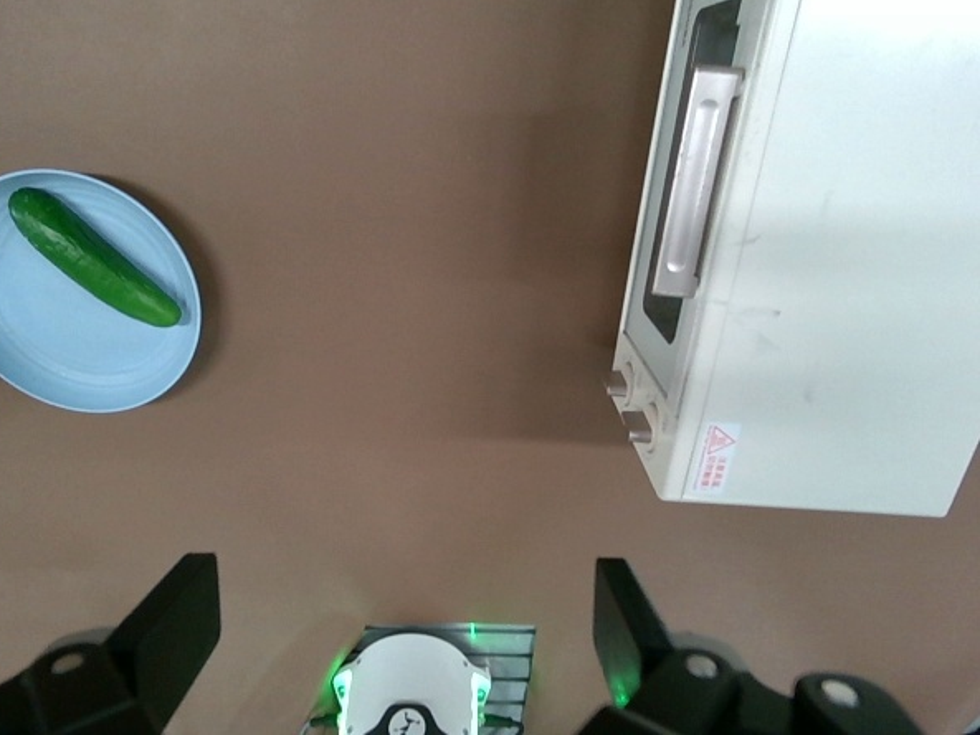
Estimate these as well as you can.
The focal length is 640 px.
From the hand's current position, the silver metal bar handle @ (x=694, y=184) is to the right.
Judging by the wrist camera, the tool tip reaches alignment with the silver metal bar handle @ (x=694, y=184) by moving up.
The camera sees the silver metal bar handle @ (x=694, y=184) at a depth of 14.6 inches.
